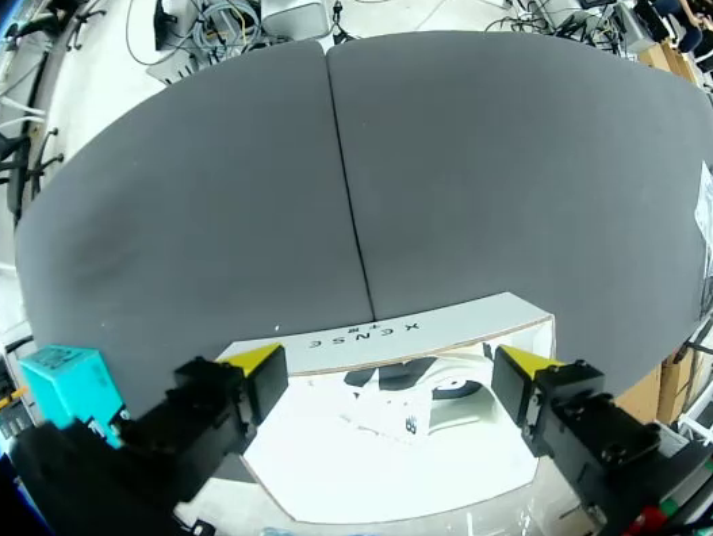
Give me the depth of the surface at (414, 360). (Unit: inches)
It's 10.6 in away.
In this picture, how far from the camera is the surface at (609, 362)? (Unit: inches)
The depth is 13.4 in.
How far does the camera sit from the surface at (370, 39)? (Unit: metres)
Close to 0.286 m.
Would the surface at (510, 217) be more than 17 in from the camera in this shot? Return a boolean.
false
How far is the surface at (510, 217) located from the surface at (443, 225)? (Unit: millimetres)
Best guess: 91 mm.
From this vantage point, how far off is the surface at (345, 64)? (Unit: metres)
Maybe 0.294 m.
